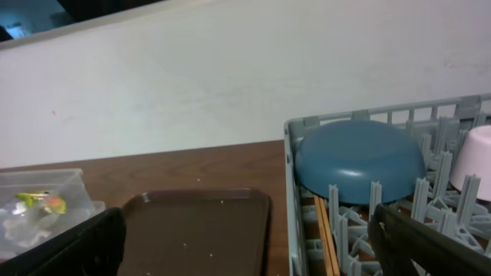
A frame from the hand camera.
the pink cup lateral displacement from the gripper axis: 0.309 meters right
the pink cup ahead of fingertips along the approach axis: 0.218 meters
